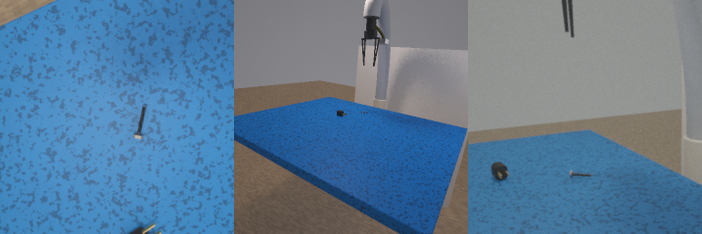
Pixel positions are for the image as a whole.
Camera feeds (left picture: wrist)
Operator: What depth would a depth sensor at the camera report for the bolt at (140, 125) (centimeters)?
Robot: Roughly 34.7 cm.
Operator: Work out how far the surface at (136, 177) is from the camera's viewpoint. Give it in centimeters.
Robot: That's 36.5 cm.
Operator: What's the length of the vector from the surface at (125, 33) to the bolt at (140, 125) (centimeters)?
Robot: Roughly 10.7 cm.
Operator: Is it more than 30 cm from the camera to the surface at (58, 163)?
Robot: Yes
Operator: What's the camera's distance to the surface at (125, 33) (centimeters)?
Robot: It's roughly 34.0 cm from the lens.
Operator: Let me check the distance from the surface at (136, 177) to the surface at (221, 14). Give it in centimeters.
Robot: Around 21.7 cm, point to point.
